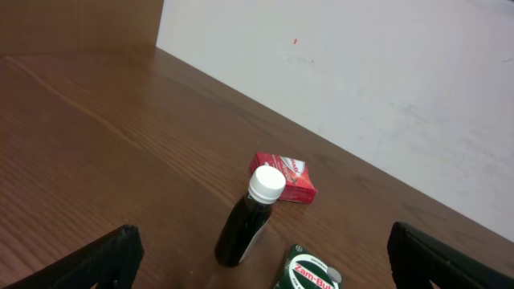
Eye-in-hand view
Before grasping, in my camera's picture, do I need to go up or down to point straight at the green Zam-Buk box @ <307, 274>? Down.
how much do we shift the wrist sideways to center the fingers on the dark bottle Left by 0.006 m.
What is the fingertip distance to the red box @ <300, 191>? 0.289 m.
